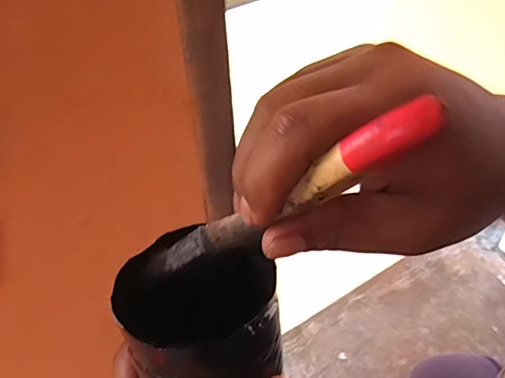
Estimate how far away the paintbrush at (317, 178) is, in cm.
17.5
